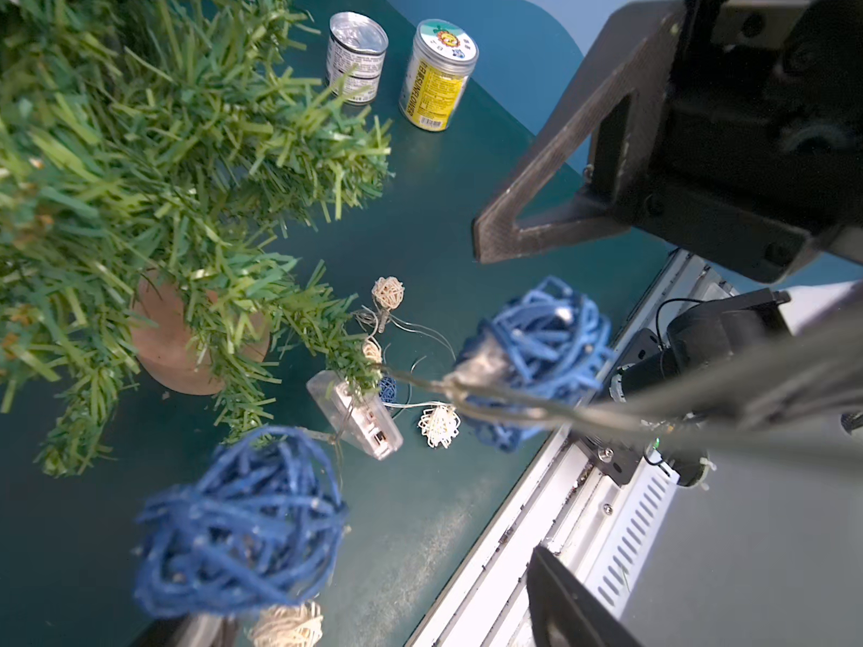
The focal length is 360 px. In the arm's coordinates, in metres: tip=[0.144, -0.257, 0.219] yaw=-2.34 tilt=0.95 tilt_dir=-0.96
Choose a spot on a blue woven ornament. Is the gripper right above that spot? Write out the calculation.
Blue woven ornament: at (240, 549)
Spot straight below the gripper: (313, 541)
Offset right in the picture ≈ -0.033 m
Offset up in the picture ≈ 0.001 m
Picture right, in the arm's axes = (cos(yaw), sin(yaw)) = (cos(-2.34), sin(-2.34)) = (-0.696, -0.718)
Picture up, in the arm's axes = (-sin(yaw), cos(yaw)) = (0.718, -0.696)
Move = offset right · picture right + offset up · picture up = -0.033 · (-0.696, -0.718) + 0.001 · (0.718, -0.696) = (0.024, 0.023) m
New position = tip + move = (0.144, -0.257) + (0.024, 0.023) = (0.168, -0.234) m
Length of the move = √(0.024² + 0.023²) = 0.033 m
Lined up (within 0.02 m)? 0.033 ≥ 0.02, so no
